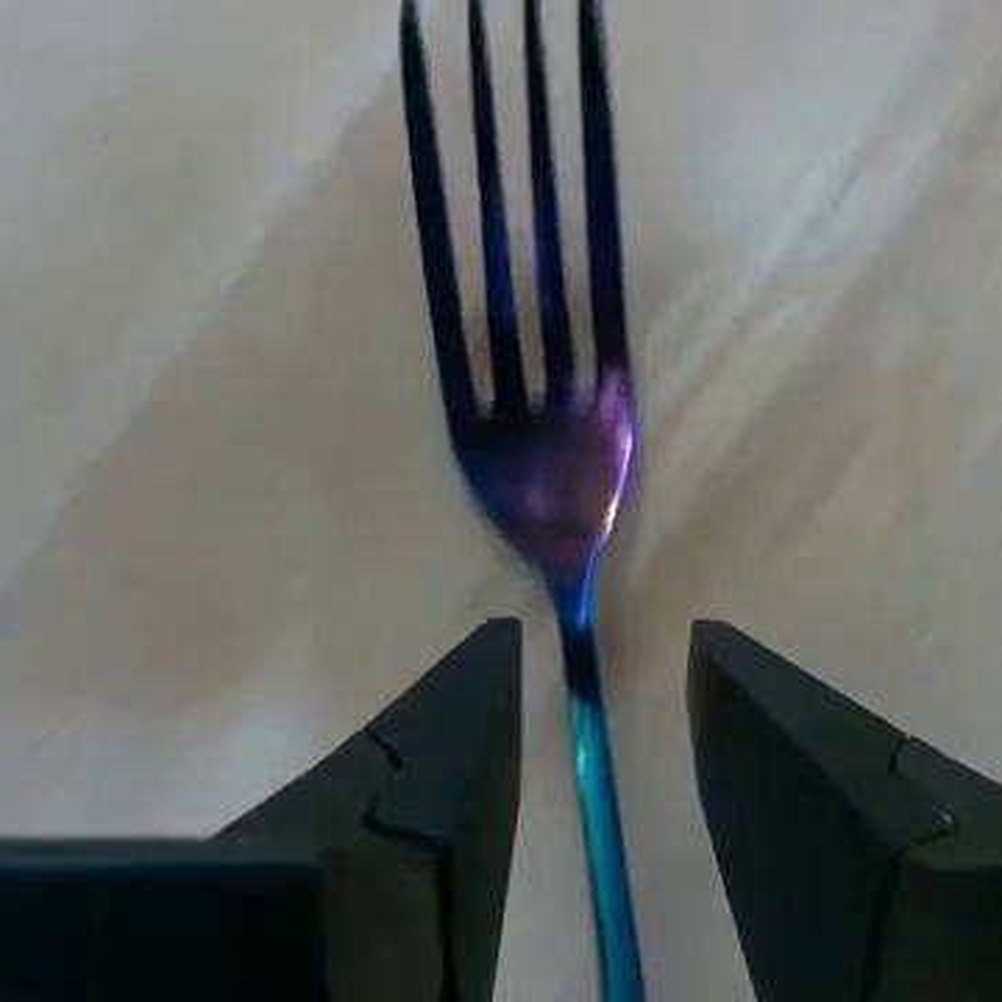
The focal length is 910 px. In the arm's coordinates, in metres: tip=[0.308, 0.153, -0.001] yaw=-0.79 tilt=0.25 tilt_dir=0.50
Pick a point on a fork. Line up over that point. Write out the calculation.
Fork: pixel (546, 446)
Where the gripper would land: (608, 643)
Gap right in the image ≈ -0.008 m
Gap up in the image ≈ 0.026 m
Image right, in the arm's axes = (cos(yaw), sin(yaw)) = (cos(-0.79), sin(-0.79)) = (0.704, -0.710)
Image up, in the arm's axes = (-sin(yaw), cos(yaw)) = (0.710, 0.704)
Move = gap right × image right + gap up × image up = -0.008 × (0.704, -0.710) + 0.026 × (0.710, 0.704) = (0.013, 0.024) m
Target = tip + move = (0.308, 0.153) + (0.013, 0.024) = (0.321, 0.177) m
Distance to move = √(0.013² + 0.024²) = 0.027 m
Lined up before the move (within 0.02 m)? 0.027 ≥ 0.02, so no
